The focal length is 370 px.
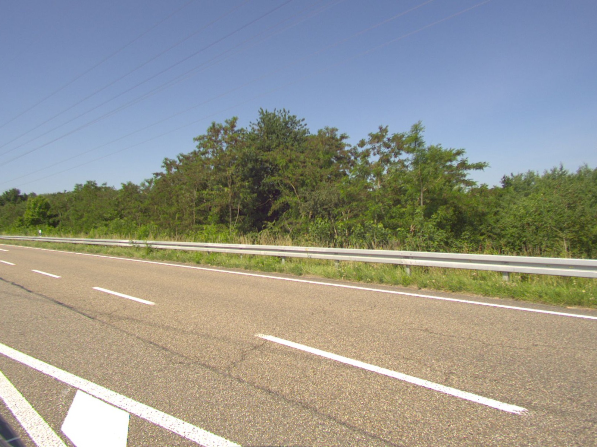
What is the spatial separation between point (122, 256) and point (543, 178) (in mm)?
50657

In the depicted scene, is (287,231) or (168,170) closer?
(287,231)

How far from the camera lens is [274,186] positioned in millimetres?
32854

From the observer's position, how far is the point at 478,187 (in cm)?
1670

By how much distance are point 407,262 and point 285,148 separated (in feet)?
72.6

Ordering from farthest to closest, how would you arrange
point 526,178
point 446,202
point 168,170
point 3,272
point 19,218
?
point 19,218 → point 526,178 → point 168,170 → point 446,202 → point 3,272

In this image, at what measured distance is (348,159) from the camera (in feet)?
88.1

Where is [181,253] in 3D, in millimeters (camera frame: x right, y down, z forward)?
(-4793, 1174, 14961)

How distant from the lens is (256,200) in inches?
1159

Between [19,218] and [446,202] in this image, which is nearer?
[446,202]

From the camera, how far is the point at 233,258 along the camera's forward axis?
13.1 m

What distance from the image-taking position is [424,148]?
15.3 m

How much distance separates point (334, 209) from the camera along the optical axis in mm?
20198

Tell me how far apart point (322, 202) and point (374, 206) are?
4883 mm

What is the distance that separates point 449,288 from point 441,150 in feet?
29.7

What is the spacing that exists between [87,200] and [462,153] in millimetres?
46583

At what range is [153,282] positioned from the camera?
9.62 meters

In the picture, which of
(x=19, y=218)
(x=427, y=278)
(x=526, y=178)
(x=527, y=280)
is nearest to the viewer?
(x=527, y=280)

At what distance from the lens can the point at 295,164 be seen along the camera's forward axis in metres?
25.8

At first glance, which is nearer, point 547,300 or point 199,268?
point 547,300

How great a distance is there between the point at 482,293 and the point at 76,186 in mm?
54796

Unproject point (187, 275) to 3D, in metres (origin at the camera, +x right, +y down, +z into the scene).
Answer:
(-3.33, 1.51, 10.95)

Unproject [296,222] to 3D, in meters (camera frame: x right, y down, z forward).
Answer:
(-0.21, -0.07, 26.11)
